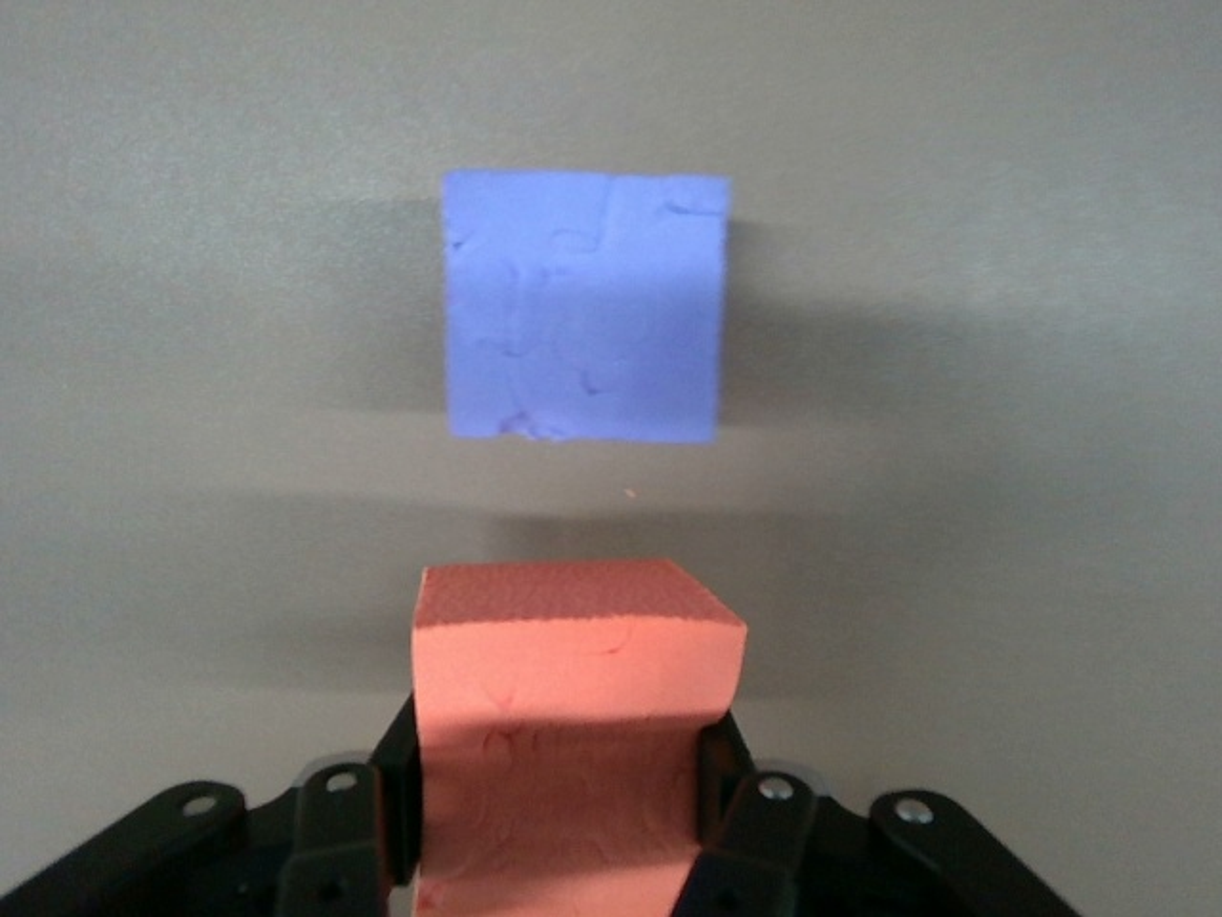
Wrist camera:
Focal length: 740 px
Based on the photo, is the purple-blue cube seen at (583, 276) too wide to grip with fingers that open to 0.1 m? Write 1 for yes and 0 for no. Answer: 0
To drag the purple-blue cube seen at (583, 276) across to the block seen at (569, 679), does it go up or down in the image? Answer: Down
